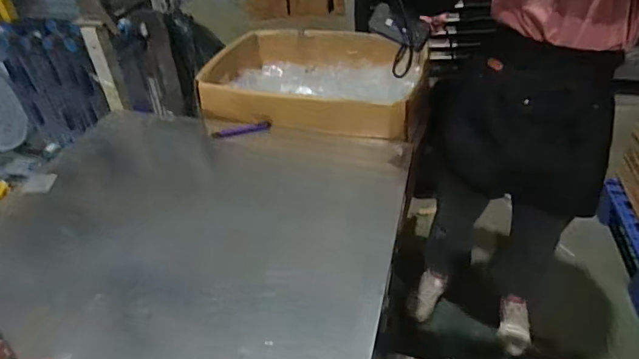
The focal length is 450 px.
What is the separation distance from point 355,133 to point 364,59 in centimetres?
25.9

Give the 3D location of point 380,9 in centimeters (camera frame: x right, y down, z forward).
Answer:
(10.7, -29.8, 78.2)

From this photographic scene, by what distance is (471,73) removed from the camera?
3.762 feet

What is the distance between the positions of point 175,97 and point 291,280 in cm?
138.5

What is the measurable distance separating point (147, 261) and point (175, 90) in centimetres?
122.9

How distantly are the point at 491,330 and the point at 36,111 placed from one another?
190.8cm

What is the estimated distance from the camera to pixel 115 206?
1.028 meters

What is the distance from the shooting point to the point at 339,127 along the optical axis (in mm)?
1182

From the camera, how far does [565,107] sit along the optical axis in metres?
1.031

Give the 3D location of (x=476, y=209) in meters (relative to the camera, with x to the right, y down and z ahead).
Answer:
(0.479, 0.092, 1.365)

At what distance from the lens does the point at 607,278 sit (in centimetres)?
180.2

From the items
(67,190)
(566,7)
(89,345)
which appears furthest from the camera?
(67,190)

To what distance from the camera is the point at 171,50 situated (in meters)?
1.750

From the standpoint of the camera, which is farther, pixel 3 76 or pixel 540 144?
pixel 3 76

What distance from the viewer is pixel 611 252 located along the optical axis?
1808 millimetres

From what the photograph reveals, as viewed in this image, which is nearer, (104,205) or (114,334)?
(114,334)

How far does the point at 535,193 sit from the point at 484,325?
66.0cm

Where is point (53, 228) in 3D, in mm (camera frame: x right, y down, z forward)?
(-558, 104, 938)

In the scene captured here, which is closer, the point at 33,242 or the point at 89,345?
the point at 89,345

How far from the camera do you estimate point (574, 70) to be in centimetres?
99.0

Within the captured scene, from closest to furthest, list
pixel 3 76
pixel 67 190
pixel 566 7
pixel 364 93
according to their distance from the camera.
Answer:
pixel 566 7 → pixel 67 190 → pixel 364 93 → pixel 3 76

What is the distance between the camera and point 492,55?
3.585 ft

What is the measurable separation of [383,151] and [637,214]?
4.137 ft
